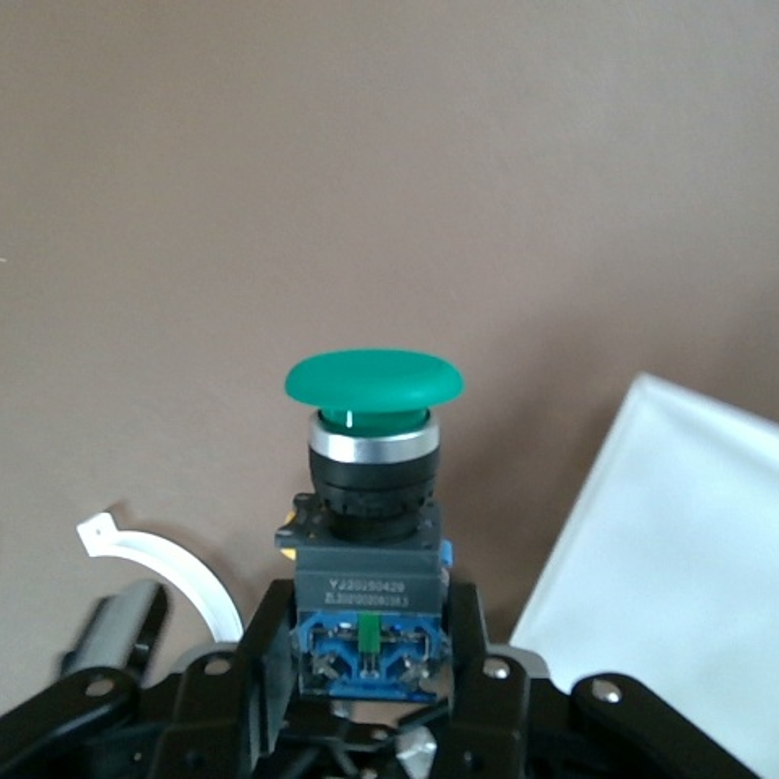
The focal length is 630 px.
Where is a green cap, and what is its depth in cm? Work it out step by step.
Location: (372, 382)
Edge pixels: (288, 392), (458, 392)
Size in the image = 458 - 288 = 170 px
Real size: about 3.7 cm
Distance = focal length * real size / size in the image = 630 * 3.7 / 170 = 13.7 cm
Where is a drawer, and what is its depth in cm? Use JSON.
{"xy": [740, 570], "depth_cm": 25.8}
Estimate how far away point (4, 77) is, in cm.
39.7
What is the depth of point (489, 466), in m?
0.378
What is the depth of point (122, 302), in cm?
42.0
